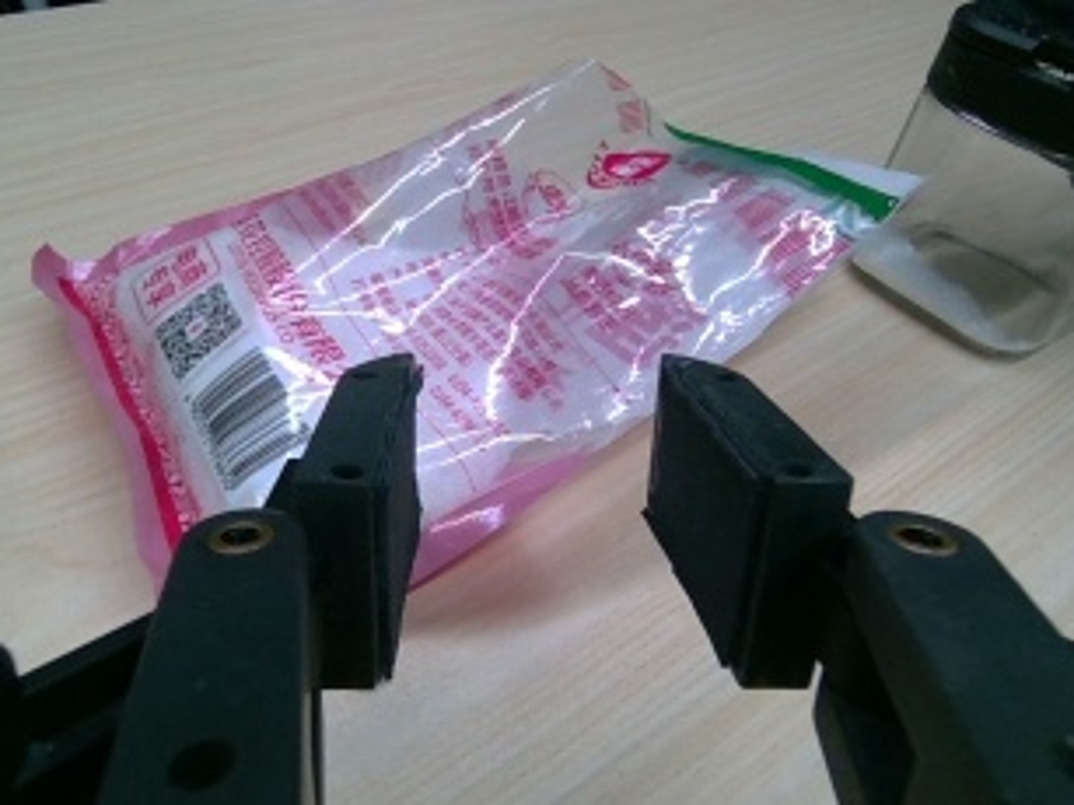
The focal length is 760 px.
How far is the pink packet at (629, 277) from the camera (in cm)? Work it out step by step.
Actual span ≈ 21.1 cm
Opposite edges: (128, 449), (903, 184)
Apparent span = √((903 − 128)² + (449 − 184)²) = 819 px
Depth = focal length × actual span / apparent span = 760 × 21.1 / 819 = 19.6 cm
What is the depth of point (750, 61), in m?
0.409
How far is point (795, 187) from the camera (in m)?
0.211
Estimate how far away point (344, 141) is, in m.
0.324
